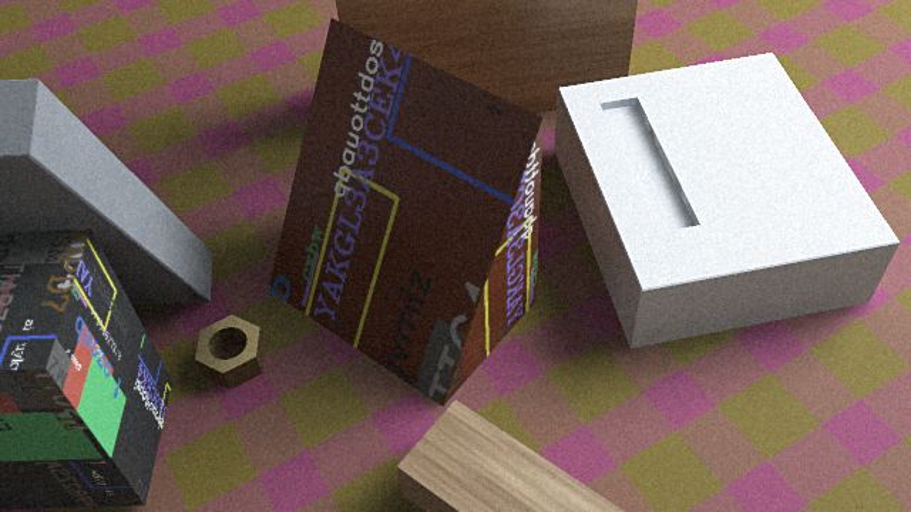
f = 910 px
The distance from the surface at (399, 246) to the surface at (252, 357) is 58 millimetres.
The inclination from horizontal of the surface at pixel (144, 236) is 89°.
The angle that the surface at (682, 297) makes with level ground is 90°.
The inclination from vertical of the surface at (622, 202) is 90°.
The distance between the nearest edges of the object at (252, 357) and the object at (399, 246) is 17 millimetres.
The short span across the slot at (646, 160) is 14 millimetres.
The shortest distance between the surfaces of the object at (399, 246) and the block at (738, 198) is 25 millimetres.
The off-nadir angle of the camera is 39°.
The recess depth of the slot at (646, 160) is 4 millimetres.
